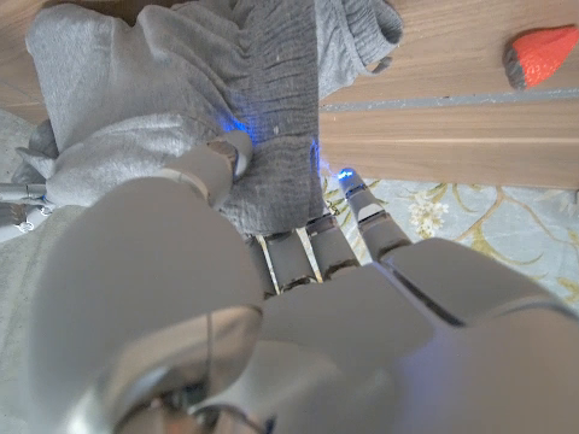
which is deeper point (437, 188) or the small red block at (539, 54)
Point (437, 188)

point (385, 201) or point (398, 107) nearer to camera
Point (398, 107)

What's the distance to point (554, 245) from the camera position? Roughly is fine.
51 centimetres

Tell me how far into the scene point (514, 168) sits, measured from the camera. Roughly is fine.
48 centimetres

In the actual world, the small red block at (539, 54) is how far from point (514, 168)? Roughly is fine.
29 centimetres

